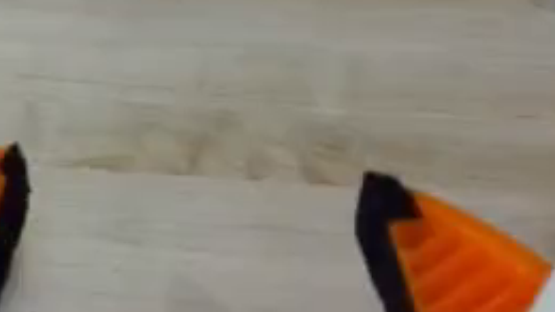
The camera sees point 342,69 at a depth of 49.6 cm.
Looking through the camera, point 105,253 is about 45.2 cm away.
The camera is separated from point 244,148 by 47.6 cm.
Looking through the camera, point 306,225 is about 45.5 cm away.
